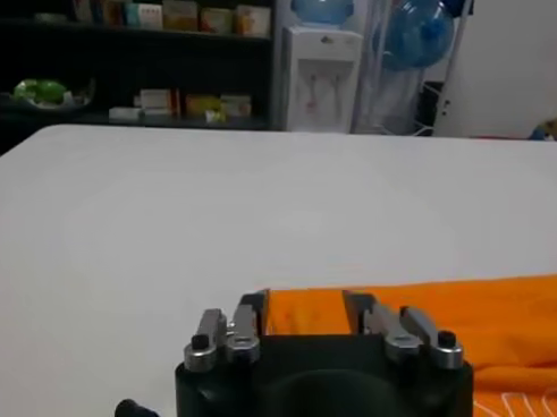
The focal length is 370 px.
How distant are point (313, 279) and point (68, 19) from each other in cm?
187.8

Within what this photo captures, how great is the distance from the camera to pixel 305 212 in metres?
0.42

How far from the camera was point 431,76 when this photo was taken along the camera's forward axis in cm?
196.7

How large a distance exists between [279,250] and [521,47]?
2.24 meters

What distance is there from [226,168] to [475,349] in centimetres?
36.5

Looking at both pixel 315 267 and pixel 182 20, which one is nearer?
pixel 315 267

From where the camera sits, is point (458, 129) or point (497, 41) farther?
point (458, 129)

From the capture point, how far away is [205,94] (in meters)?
1.86

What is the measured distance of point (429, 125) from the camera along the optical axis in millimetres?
1851

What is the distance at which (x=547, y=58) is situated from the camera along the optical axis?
6.470 feet

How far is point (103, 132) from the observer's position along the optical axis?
60.8 centimetres

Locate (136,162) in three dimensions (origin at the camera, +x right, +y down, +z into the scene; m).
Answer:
(-0.193, -0.062, 0.515)

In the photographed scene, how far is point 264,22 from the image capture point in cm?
154.2

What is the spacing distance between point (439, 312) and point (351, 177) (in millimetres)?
255

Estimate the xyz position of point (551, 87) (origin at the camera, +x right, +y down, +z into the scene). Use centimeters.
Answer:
(156.7, -69.1, 205.5)

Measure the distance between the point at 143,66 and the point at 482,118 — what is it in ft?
6.13

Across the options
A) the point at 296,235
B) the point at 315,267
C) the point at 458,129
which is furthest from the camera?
the point at 458,129

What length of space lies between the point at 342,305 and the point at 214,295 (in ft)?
0.34

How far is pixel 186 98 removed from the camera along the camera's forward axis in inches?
72.24

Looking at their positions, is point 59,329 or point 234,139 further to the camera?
point 234,139

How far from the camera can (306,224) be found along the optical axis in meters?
0.40

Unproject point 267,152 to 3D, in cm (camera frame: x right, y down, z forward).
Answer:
(-1.7, -8.5, 56.8)

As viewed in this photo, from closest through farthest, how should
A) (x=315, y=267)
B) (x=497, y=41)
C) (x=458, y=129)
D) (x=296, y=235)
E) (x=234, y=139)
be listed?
1. (x=315, y=267)
2. (x=296, y=235)
3. (x=234, y=139)
4. (x=497, y=41)
5. (x=458, y=129)
